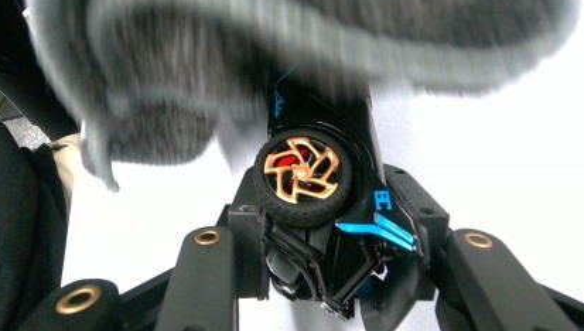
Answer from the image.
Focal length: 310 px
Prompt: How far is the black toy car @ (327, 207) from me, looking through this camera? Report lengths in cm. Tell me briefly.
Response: 7.7 cm or so.

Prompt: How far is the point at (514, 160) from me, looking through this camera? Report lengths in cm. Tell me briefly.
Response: 13.7 cm or so.

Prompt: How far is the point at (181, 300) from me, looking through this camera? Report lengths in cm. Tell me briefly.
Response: 5.4 cm or so.

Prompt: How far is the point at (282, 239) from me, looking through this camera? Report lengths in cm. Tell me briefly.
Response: 8.0 cm or so.

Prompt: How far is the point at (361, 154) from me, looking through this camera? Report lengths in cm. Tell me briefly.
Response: 8.5 cm or so.

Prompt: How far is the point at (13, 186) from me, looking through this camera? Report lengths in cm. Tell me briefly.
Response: 21.7 cm or so.

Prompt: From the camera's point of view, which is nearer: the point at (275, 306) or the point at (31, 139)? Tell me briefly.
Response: The point at (275, 306), I think.

